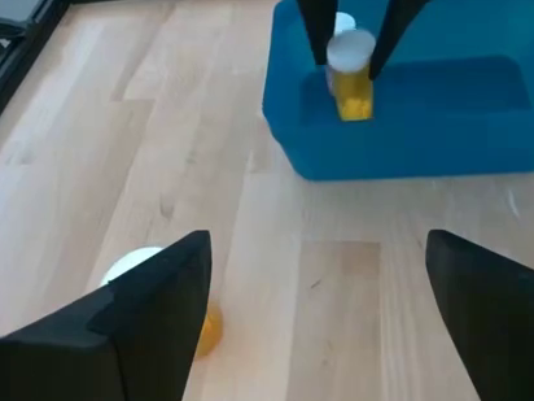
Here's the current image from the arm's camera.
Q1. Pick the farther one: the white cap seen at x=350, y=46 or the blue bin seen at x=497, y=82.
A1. The blue bin is the more distant one.

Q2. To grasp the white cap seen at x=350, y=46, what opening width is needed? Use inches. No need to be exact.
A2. Looks like 1 inch.

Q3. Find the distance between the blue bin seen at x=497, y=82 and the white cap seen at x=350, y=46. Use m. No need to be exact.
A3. About 0.14 metres apart.

